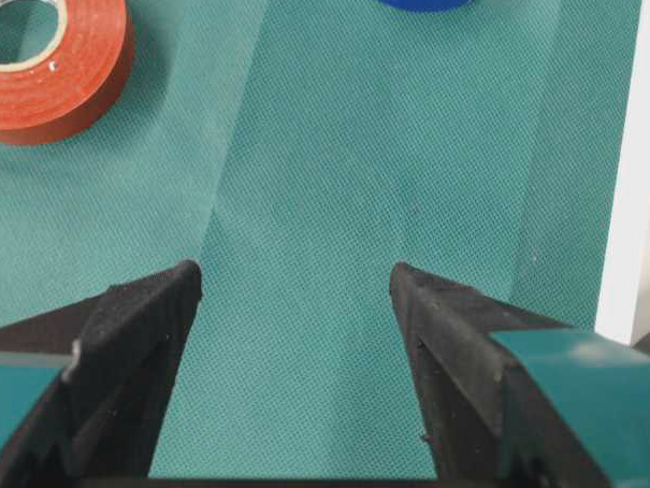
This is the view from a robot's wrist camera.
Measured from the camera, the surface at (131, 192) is 24 cm away.
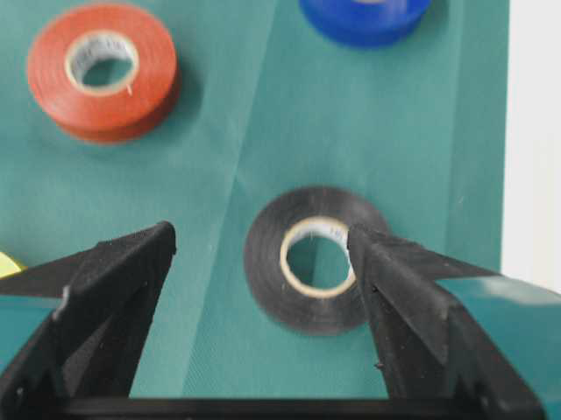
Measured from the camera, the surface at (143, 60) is 29 cm away.
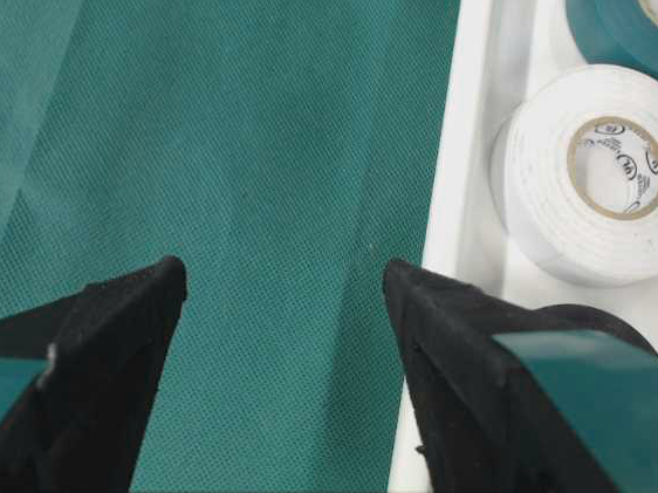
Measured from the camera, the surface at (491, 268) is 26 cm away.
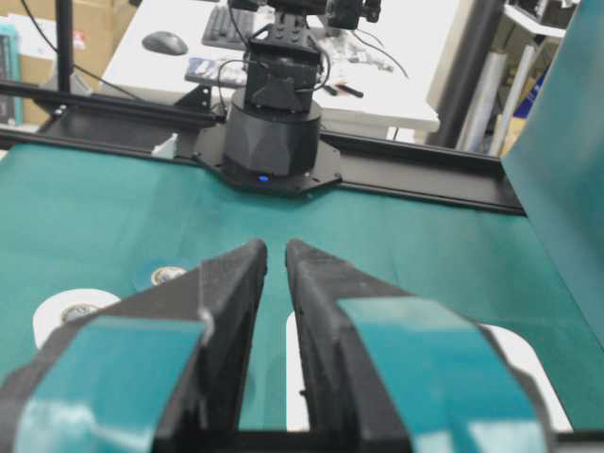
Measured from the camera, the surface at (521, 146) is 100 cm away.
